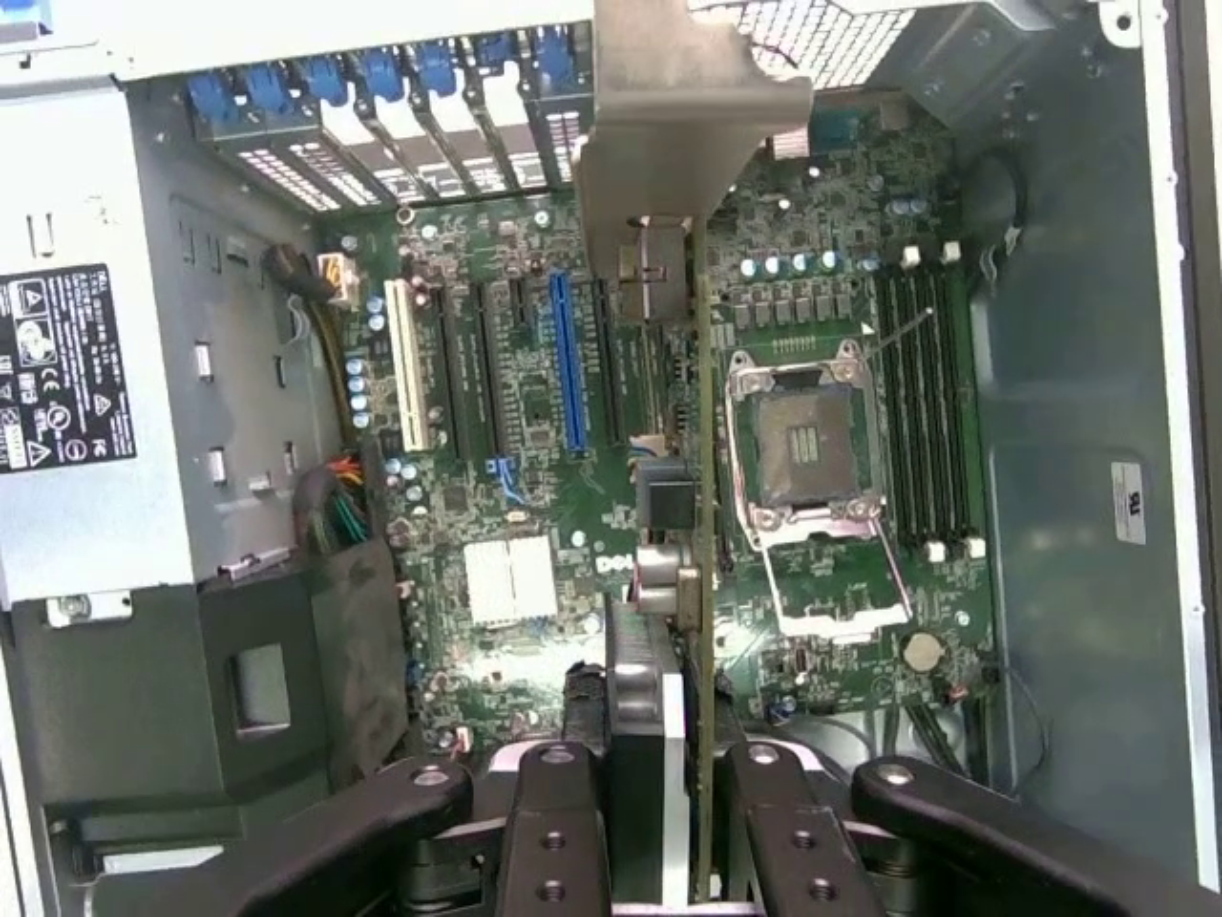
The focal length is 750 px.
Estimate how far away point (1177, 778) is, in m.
0.25
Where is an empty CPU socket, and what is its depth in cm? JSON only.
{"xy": [802, 459], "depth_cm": 38.4}
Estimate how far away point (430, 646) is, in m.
0.39
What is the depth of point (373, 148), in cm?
30.4
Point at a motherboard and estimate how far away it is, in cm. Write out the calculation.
Pixel: (518, 572)
Edges: (373, 477), (973, 394)
Size in the image = √((973 - 373)² + (477 - 394)²) = 606 px
Actual size ≈ 30.9 cm
Depth = focal length · actual size / size in the image = 750 · 30.9 / 606 = 38.2 cm
